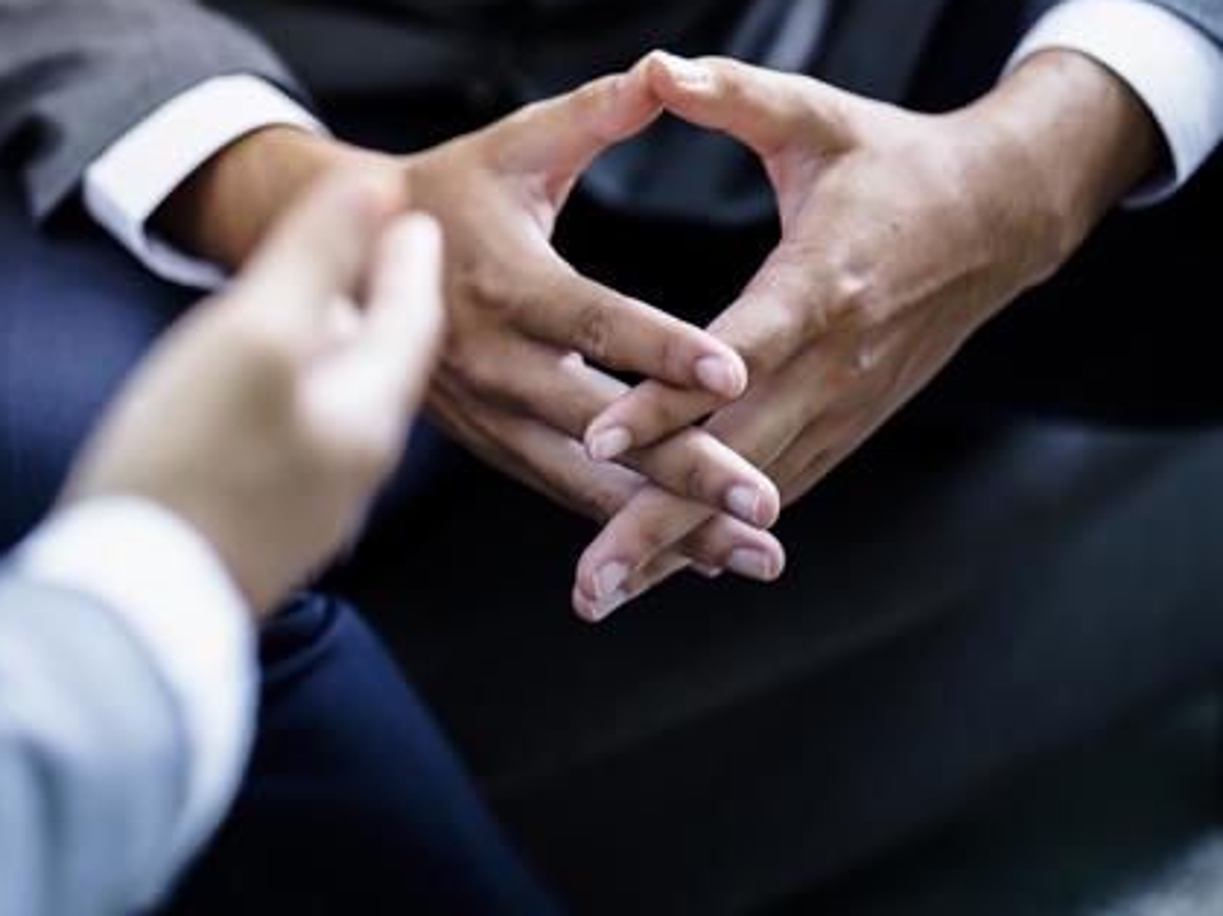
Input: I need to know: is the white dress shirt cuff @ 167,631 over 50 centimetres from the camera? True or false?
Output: true
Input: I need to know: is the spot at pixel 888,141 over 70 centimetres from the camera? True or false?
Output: true
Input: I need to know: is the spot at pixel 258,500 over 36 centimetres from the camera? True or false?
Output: true
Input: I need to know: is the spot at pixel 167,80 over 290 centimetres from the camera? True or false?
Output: false
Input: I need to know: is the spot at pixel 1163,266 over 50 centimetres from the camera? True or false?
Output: true
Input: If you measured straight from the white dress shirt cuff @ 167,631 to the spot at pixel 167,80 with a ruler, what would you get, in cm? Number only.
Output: 37.8
